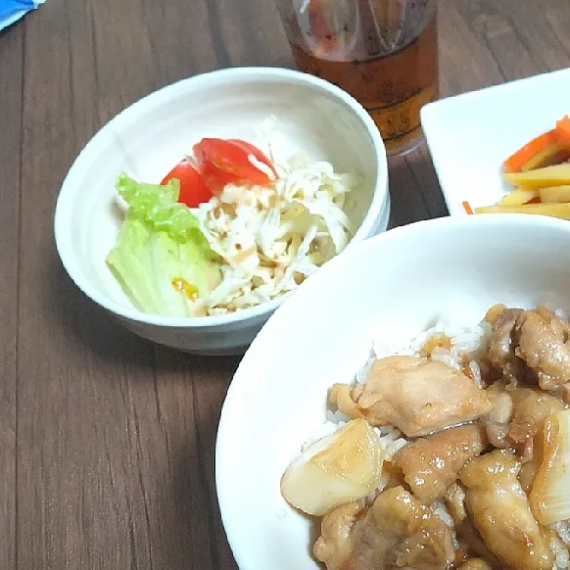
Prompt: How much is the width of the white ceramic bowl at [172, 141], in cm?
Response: around 12.2 cm

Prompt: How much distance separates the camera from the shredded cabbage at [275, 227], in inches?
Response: around 14.6 in

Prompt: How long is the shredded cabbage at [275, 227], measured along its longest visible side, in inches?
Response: around 2.7 in

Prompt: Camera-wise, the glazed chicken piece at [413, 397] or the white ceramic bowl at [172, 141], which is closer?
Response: the glazed chicken piece

